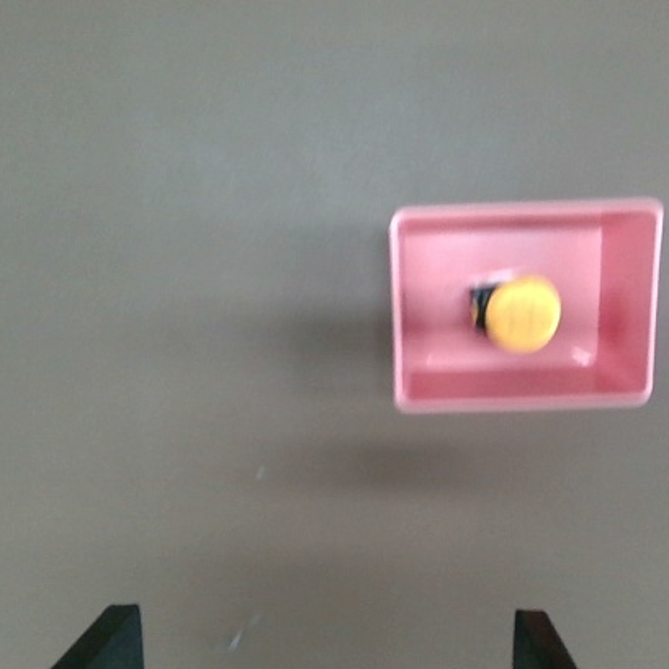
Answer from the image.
Operator: Gripper needs to face the yellow button seen at x=522, y=314. What's the shift across and up/down?
Options: 8.9 centimeters left, 8.2 centimeters down | 8.9 centimeters right, 8.2 centimeters down | 8.9 centimeters right, 8.2 centimeters up | 8.9 centimeters left, 8.2 centimeters up
Robot: 8.9 centimeters right, 8.2 centimeters up
Operator: Gripper needs to face the pink tray seen at x=594, y=249. What's the shift across and up/down?
Options: 15.4 centimeters left, 12.4 centimeters down | 15.4 centimeters right, 12.4 centimeters down | 15.4 centimeters left, 12.4 centimeters up | 15.4 centimeters right, 12.4 centimeters up
Robot: 15.4 centimeters right, 12.4 centimeters up
Operator: Project the fingertip-to-yellow button seen at x=522, y=314 vector onto the approach axis: how long is it?
Options: 27.5 centimeters | 42.8 centimeters | 17.7 centimeters | 11.4 centimeters
Robot: 17.7 centimeters
Operator: How far past the fingertips, in the pointing direction, is the pink tray seen at x=594, y=249?
Options: 7.3 centimeters | 25.5 centimeters | 13.7 centimeters
Robot: 25.5 centimeters
